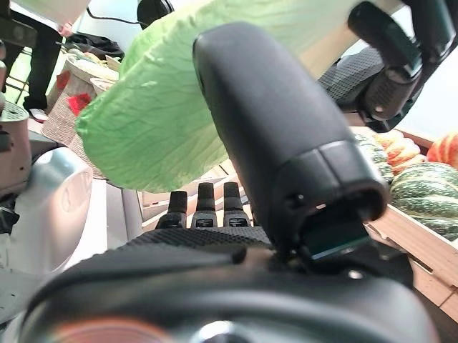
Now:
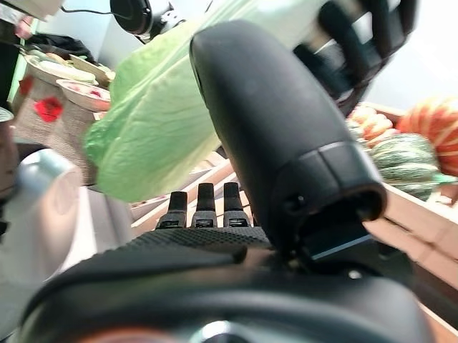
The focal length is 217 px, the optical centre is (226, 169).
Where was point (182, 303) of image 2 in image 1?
on the gripper
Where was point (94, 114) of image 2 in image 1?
hidden
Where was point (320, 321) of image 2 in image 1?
on the gripper
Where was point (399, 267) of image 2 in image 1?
on the gripper
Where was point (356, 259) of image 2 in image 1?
on the gripper
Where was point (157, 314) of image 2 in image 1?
on the gripper
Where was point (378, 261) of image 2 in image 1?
on the gripper
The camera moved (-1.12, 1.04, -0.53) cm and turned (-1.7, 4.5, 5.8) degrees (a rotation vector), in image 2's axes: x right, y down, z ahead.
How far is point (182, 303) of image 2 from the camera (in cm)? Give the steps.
Match in image 1: it moves with the camera, so can't triangulate
Depth by eye ≈ 4.7 cm
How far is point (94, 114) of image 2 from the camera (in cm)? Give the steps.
Match in image 1: hidden, so can't triangulate
Depth by eye ≈ 123.6 cm
